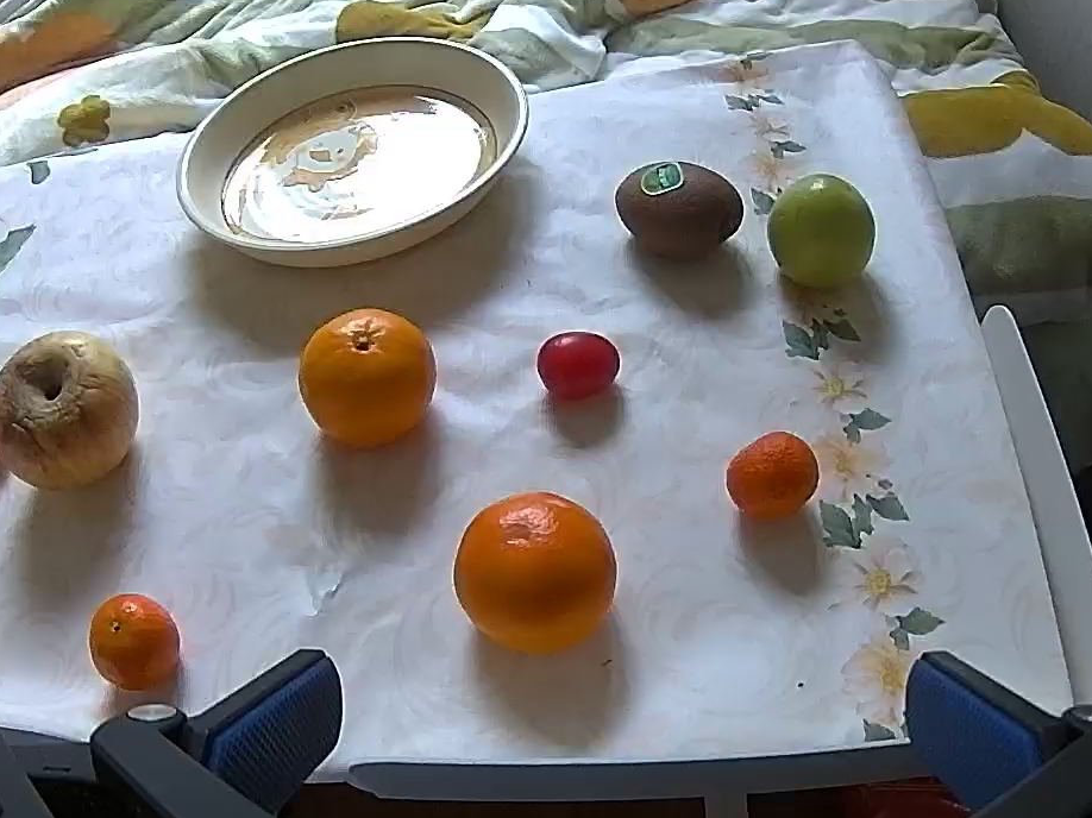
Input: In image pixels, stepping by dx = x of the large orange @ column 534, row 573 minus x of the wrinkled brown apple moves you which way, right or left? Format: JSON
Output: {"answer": "right"}
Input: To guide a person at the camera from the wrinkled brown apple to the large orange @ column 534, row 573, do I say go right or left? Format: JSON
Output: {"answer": "right"}
